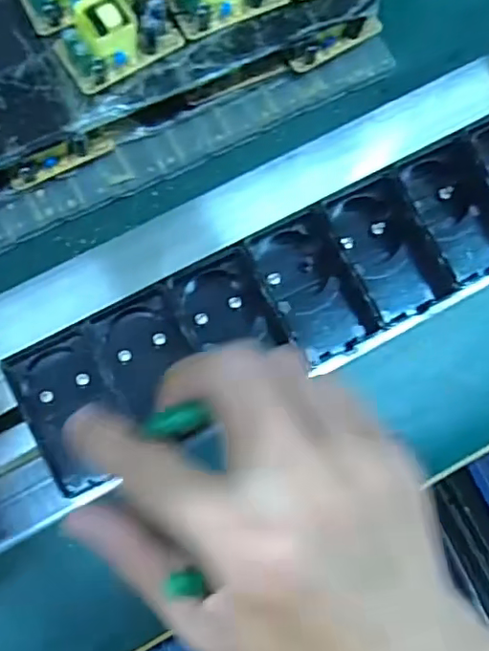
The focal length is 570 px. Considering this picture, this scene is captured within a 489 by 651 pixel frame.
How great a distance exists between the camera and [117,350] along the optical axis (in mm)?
276

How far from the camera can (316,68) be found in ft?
1.268

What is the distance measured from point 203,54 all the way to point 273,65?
5.3 centimetres

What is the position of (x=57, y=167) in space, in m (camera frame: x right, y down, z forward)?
(-0.112, -0.091, 0.341)

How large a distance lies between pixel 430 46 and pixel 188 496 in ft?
1.227

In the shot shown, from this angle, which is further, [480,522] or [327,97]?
[480,522]

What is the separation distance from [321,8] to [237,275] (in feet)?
0.581

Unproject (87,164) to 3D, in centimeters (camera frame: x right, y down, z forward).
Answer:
(-9.6, -9.5, 35.0)

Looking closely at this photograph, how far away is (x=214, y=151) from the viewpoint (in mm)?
370

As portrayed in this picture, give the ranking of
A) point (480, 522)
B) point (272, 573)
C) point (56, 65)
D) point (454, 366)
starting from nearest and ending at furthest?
point (272, 573) < point (56, 65) < point (454, 366) < point (480, 522)

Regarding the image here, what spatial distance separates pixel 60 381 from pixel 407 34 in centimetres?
32.7

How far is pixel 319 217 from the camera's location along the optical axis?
0.977ft

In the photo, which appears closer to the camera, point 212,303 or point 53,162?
point 212,303

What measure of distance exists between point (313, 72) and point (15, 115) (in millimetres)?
186

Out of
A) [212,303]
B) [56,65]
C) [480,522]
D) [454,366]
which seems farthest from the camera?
[480,522]

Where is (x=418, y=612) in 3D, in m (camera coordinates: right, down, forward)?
(0.057, 0.096, 0.185)

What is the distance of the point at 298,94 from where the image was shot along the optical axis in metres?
0.384

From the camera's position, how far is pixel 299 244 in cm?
30.2

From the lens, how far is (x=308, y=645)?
0.164 m

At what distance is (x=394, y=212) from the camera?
30.7 centimetres

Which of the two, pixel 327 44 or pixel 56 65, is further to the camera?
pixel 327 44

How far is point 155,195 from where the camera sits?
366 mm

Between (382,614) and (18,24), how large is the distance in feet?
1.151
